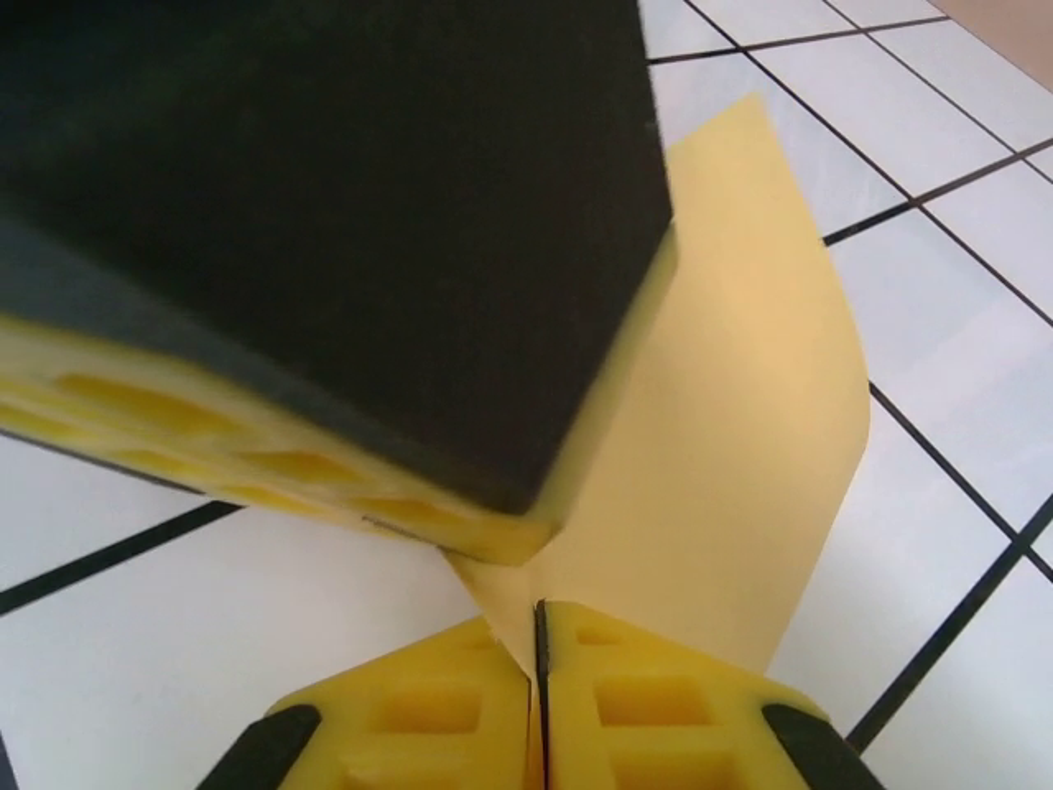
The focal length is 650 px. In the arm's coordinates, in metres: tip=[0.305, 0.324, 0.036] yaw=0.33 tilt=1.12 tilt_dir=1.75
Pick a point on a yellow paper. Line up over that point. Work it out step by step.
Yellow paper: pixel (693, 539)
Where the gripper would land: (498, 684)
Offset right in the picture ≈ 0.041 m
Offset up in the picture ≈ 0.031 m
Picture right, in the arm's axes = (cos(yaw), sin(yaw)) = (cos(0.33), sin(0.33)) = (0.946, 0.324)
Picture up, in the arm's axes = (-sin(yaw), cos(yaw)) = (-0.324, 0.946)
Move = offset right × picture right + offset up × picture up = 0.041 × (0.946, 0.324) + 0.031 × (-0.324, 0.946) = (0.029, 0.043) m
Goal = tip + move = (0.305, 0.324) + (0.029, 0.043) = (0.334, 0.367) m
Distance to move = √(0.029² + 0.043²) = 0.052 m
Lined up before the move (within 0.02 m)? 0.052 ≥ 0.02, so no
